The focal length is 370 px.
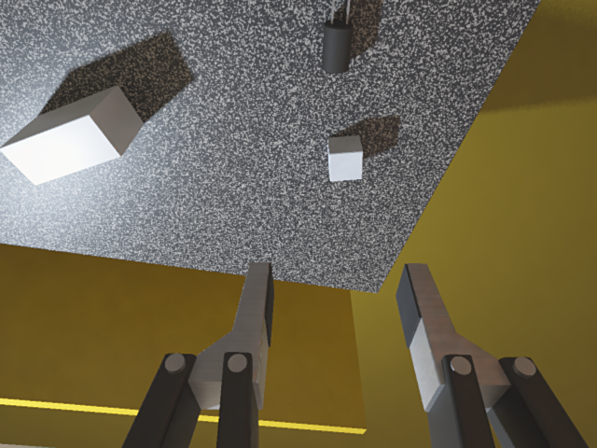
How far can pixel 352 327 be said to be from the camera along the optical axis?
713 millimetres

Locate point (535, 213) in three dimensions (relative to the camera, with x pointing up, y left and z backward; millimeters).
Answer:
(47, -1035, -1596)

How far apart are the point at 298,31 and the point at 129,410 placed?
54.9 centimetres

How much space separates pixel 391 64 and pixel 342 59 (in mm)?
59

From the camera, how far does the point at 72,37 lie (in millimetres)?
338

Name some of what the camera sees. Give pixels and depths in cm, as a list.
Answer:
- box [75,136]: 33.1 cm
- charger [337,43]: 31.3 cm
- block [345,158]: 38.1 cm

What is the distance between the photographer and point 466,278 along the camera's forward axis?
1.89 metres

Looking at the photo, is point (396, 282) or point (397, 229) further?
point (396, 282)

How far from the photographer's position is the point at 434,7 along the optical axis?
31.9 centimetres

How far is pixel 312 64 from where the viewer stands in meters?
0.35

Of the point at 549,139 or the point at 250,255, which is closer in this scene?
the point at 250,255

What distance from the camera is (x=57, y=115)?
14.13 inches

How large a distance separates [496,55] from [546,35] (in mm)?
1050

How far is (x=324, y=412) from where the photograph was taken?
1.916 ft

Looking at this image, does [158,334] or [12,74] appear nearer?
[12,74]

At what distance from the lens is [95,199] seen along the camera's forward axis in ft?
1.52

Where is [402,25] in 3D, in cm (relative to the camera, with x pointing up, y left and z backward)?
(17.8, -9.3, -32.9)

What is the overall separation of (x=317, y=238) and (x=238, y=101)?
21.5cm
